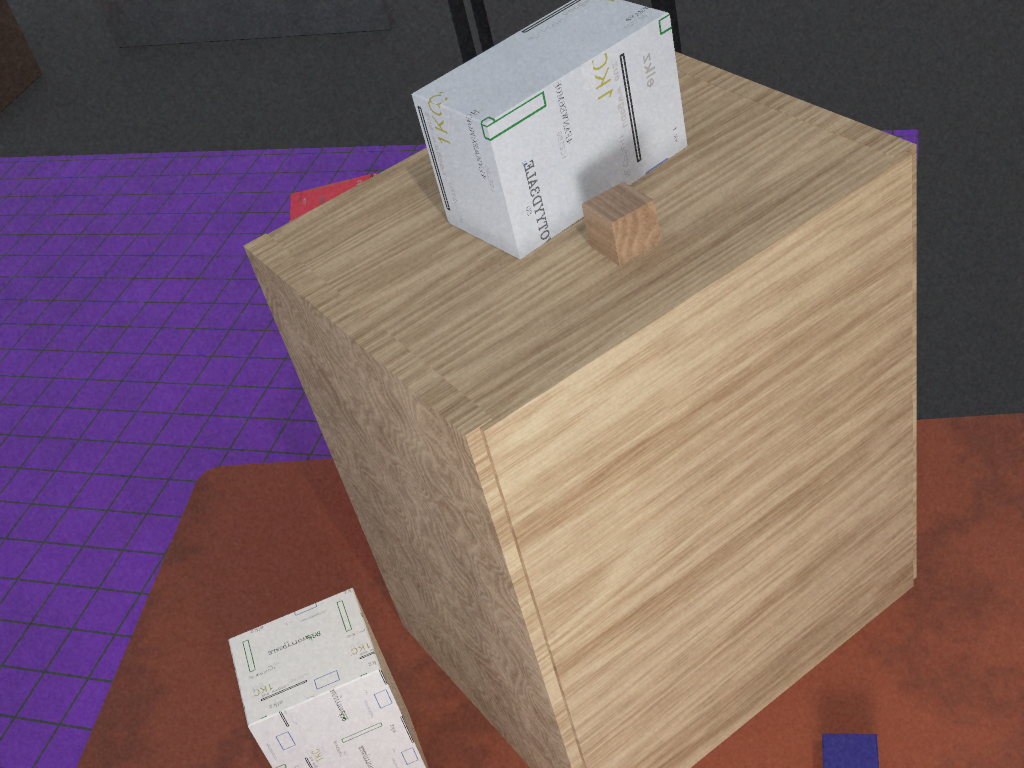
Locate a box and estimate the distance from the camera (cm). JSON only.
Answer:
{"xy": [553, 120], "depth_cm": 59.2}

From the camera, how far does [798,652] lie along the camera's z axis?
30.47 inches

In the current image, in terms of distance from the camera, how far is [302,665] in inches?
27.96

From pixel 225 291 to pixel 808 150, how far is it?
770mm

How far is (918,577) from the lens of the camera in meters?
0.829

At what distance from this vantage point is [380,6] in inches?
127.20

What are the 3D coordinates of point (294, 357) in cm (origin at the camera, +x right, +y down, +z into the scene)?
(-12.4, -1.5, 72.1)

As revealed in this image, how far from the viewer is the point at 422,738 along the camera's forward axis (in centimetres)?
81.5

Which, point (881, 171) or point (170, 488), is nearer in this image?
point (881, 171)

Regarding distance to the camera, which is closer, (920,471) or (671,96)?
(671,96)

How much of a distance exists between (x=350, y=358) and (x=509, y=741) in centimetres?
30.6

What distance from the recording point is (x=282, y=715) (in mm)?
691

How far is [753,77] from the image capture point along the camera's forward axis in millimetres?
2701

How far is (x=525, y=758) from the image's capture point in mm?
780

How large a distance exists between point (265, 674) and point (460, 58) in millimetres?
2541

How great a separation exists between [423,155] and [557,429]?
9.04 inches

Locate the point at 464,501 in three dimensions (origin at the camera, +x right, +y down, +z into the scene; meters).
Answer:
(-0.022, 0.054, 0.583)

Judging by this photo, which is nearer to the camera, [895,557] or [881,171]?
[881,171]
